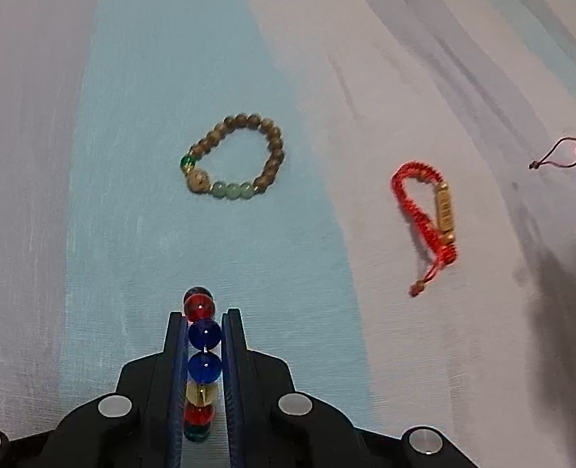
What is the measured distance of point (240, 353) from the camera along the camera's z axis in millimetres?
99

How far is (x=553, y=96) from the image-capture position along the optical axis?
43.0 cm

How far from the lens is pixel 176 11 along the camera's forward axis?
32.2 cm

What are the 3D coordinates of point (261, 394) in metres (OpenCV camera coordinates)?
(-0.005, 0.034, 0.085)

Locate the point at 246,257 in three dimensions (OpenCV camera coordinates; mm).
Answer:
(-21, 12, 213)

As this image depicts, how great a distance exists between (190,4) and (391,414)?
35.5 centimetres

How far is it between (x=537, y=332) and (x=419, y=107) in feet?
0.630

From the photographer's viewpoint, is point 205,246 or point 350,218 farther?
point 350,218

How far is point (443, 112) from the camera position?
0.327 m

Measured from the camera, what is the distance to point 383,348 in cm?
20.8

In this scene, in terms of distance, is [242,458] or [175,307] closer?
[242,458]

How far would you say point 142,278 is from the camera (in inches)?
7.57

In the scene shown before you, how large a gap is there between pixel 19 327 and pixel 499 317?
0.267 meters

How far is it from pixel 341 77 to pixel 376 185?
4.34 inches

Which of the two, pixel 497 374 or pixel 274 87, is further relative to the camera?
pixel 274 87

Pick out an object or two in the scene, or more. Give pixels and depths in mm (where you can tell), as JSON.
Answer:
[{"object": "brown wooden bead bracelet", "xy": [241, 157]}, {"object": "striped bedsheet", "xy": [138, 51], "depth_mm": 280}]

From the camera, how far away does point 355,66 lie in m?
0.332

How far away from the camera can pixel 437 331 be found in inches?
8.66
